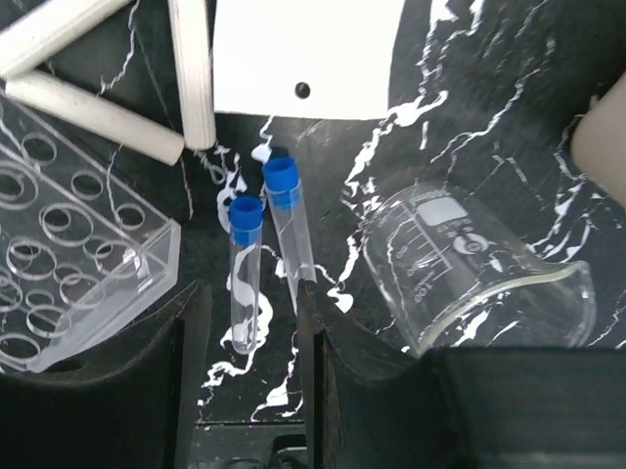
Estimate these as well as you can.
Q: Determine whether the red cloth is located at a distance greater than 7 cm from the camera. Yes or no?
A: red cloth not found
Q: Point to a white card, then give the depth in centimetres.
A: (309, 54), 14 cm
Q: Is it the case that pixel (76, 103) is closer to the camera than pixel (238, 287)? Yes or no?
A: yes
